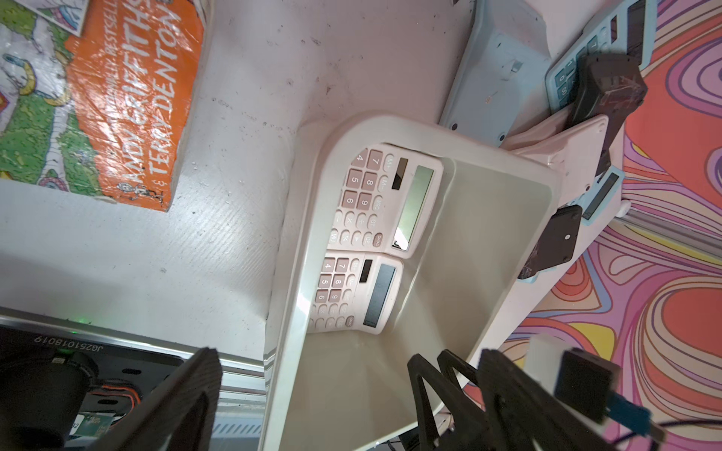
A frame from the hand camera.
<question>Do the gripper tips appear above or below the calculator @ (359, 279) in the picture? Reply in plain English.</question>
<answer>The gripper tips appear below the calculator @ (359, 279) in the picture.</answer>
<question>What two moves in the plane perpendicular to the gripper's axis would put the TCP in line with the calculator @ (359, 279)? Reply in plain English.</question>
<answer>The alignment correction needed for the calculator @ (359, 279) in the tool frame is 0.4 centimeters to the left and 12.1 centimeters down.</answer>
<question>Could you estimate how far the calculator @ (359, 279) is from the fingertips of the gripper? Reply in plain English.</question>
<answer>The calculator @ (359, 279) sits 23.1 centimeters from the gripper's fingertips.</answer>
